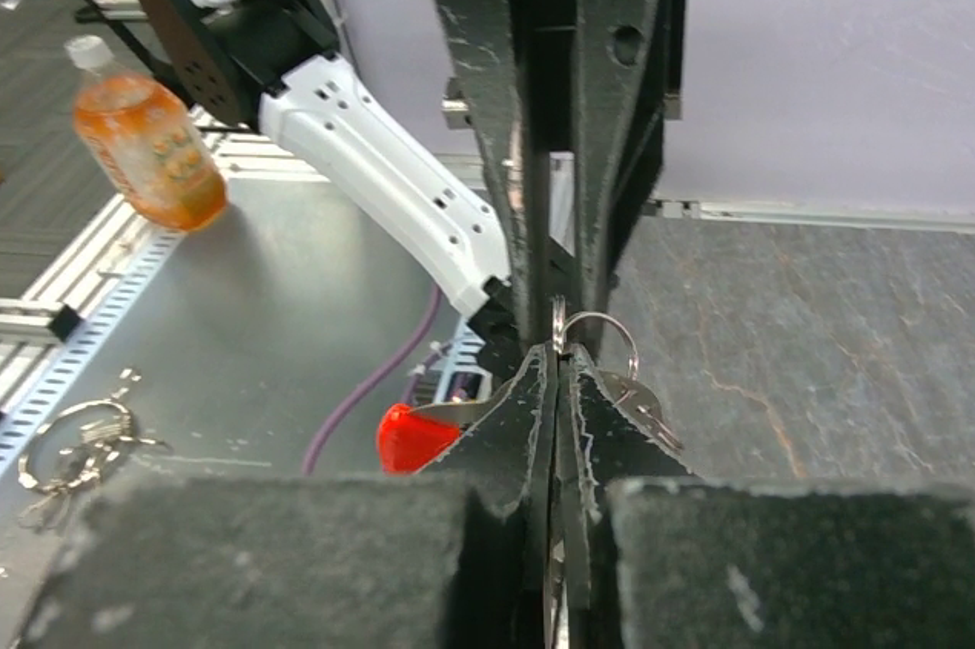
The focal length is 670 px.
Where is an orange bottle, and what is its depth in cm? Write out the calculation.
Position in the image: (132, 126)
Opposite edges: (98, 160), (180, 103)
Size in the image = √((180 − 98)² + (160 − 103)²) = 100 px
Real size ≈ 9.8 cm
Depth = focal length × real size / size in the image = 670 × 9.8 / 100 = 65.7 cm
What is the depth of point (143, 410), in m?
0.56
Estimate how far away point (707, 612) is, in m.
0.03
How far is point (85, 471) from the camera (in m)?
0.52
